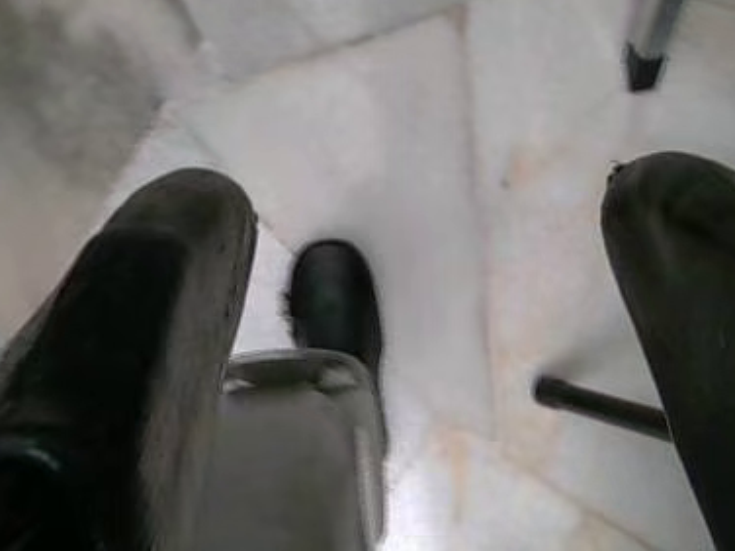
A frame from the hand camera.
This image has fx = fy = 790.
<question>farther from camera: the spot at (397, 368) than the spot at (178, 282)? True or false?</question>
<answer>True</answer>
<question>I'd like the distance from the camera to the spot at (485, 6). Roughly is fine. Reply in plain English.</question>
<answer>The spot at (485, 6) is at a depth of 24 in.</answer>
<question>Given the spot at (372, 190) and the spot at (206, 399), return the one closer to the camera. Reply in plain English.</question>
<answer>Depth-wise, of the spot at (372, 190) and the spot at (206, 399), the nearer is the spot at (206, 399).</answer>
